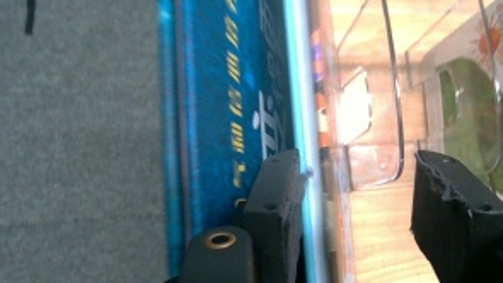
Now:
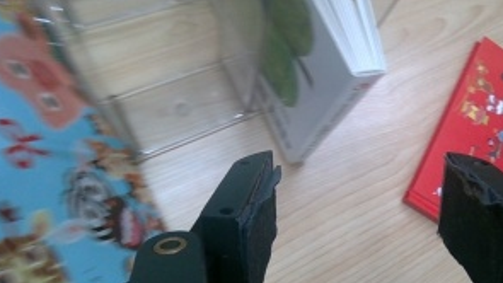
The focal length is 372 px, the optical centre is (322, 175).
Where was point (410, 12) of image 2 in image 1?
out of view
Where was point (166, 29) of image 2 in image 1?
[389, 107]
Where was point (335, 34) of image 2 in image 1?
out of view
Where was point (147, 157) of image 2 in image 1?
[354, 190]
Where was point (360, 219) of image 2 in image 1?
hidden
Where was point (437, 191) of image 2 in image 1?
out of view
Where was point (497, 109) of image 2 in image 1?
out of view
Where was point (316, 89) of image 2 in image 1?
hidden
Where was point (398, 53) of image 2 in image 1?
out of view
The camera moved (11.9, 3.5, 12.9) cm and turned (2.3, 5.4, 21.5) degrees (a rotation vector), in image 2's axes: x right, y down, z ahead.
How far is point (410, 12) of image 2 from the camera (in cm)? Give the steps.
Same point in image 1: out of view, so can't triangulate
Depth ≈ 32.9 cm
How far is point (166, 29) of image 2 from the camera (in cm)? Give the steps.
Same point in image 1: (389, 107)
Lens distortion: small
With the camera's turn undone = (389, 107) rotated by (-2.3, -5.4, -21.5) degrees = (328, 110)
Shift in x = 328 - 166 = 162 px
Pixels from centre = 328 - 322 = 6 px
Depth = (focal length · move right - pixels from centre · move ahead) / shift = (372 · 11.9 - 6 · 12.9) / 162 = (4426.8 - 77.4) / 162 = 4349.4 / 162 = 26.8 cm
